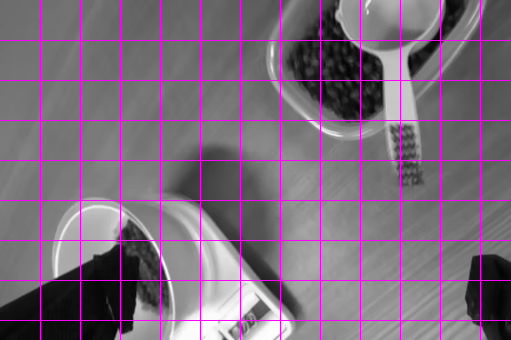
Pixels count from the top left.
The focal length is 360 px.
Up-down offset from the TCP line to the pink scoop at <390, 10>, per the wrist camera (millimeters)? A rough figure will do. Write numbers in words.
up forty-six millimetres
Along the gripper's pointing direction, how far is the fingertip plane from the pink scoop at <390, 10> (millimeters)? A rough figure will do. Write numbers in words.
two hundred fifteen millimetres
